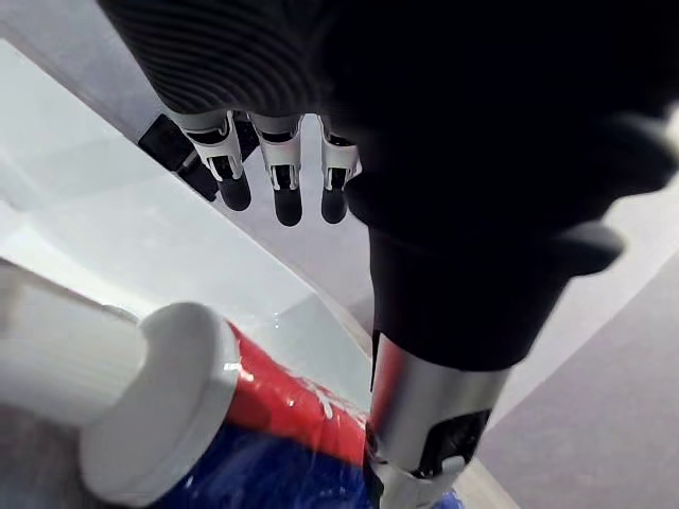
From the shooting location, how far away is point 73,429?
0.248 feet

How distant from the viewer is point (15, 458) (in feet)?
0.207

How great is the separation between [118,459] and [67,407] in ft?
0.059

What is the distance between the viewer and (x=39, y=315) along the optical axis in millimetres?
79

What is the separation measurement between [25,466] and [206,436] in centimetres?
3.5

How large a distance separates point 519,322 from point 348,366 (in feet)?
1.113

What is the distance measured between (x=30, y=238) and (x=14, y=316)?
27.4 centimetres

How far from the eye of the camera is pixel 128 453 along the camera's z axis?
2.95 inches

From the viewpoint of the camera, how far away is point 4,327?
0.072 meters

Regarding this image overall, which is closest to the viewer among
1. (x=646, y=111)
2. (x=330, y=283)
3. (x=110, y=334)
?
(x=646, y=111)

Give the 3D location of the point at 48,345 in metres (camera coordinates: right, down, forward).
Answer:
(-0.073, 0.019, 0.077)

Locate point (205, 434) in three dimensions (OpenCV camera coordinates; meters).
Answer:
(-0.037, 0.044, 0.083)

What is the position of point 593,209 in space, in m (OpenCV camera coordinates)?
(0.042, -0.009, 0.054)

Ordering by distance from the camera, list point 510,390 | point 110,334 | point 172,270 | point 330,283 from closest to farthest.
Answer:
point 110,334 → point 172,270 → point 330,283 → point 510,390

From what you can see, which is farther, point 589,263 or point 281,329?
point 281,329

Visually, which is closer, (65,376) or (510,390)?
(65,376)

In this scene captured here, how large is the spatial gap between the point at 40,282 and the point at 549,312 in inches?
5.01

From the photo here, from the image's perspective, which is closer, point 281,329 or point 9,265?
point 9,265

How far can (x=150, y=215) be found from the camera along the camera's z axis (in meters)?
0.329

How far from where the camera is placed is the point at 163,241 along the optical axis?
342mm

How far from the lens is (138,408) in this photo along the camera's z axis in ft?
0.274

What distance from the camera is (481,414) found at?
3.17 inches

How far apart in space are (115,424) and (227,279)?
1.068ft
